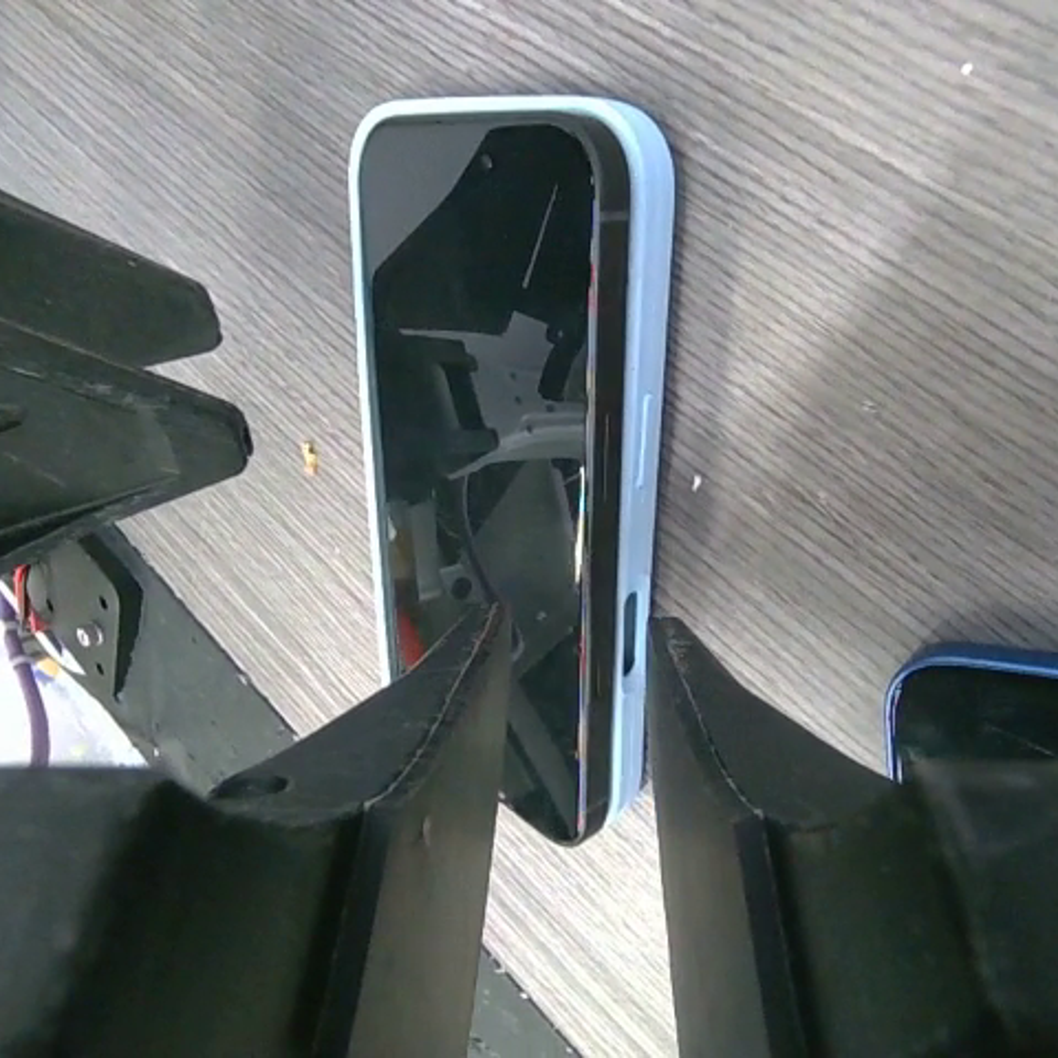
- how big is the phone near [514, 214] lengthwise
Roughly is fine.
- 144 millimetres
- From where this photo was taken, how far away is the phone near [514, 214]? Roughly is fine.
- 152 millimetres
